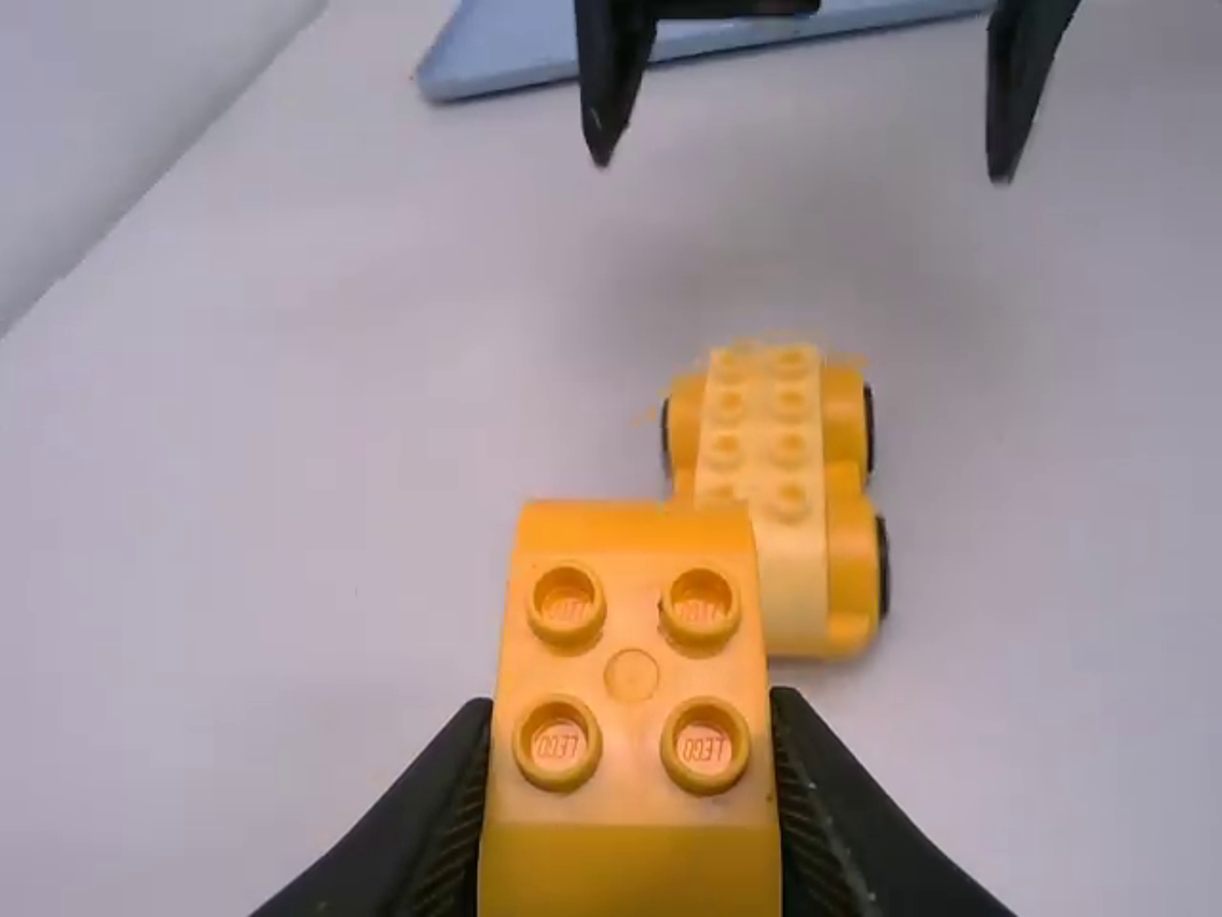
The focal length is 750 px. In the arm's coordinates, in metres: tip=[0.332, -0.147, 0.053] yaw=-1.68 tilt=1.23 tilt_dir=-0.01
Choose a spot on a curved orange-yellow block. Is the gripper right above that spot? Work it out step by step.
Curved orange-yellow block: at (632, 671)
Spot straight below the gripper: (631, 736)
Error right in the picture ≈ 0.004 m
Error up in the picture ≈ 0.002 m
Picture right, in the arm's axes = (cos(yaw), sin(yaw)) = (cos(-1.68), sin(-1.68)) = (-0.109, -0.994)
Picture up, in the arm's axes = (-sin(yaw), cos(yaw)) = (0.994, -0.109)
Move = error right · picture right + error up · picture up = 0.004 · (-0.109, -0.994) + 0.002 · (0.994, -0.109) = (0.002, -0.004) m
Goal = tip + move = (0.332, -0.147) + (0.002, -0.004) = (0.334, -0.151) m
Length of the move = √(0.002² + (-0.004)²) = 0.004 m
Lined up (within 0.02 m)? 0.004 < 0.02, so yes
